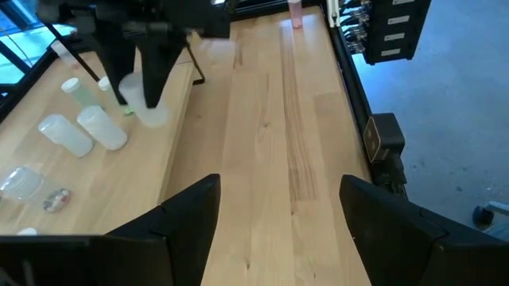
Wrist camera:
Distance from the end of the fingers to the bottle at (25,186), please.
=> 31.9 centimeters
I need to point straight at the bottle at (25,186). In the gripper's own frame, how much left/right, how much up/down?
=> 26.8 centimeters to the left, then 8.4 centimeters down
